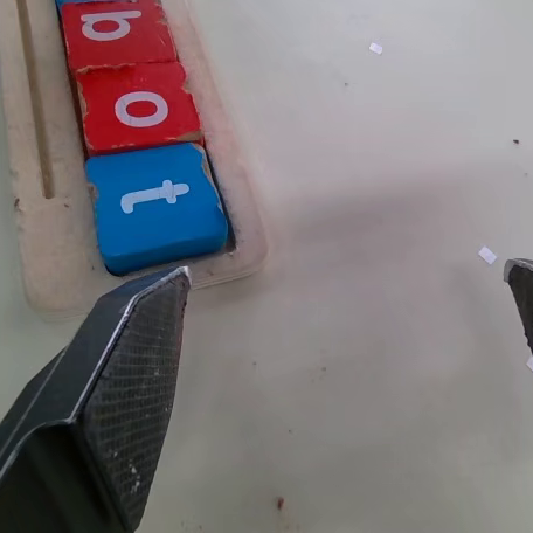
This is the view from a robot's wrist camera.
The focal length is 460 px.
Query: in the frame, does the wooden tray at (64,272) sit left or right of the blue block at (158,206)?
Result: left
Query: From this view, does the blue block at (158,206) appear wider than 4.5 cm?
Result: no
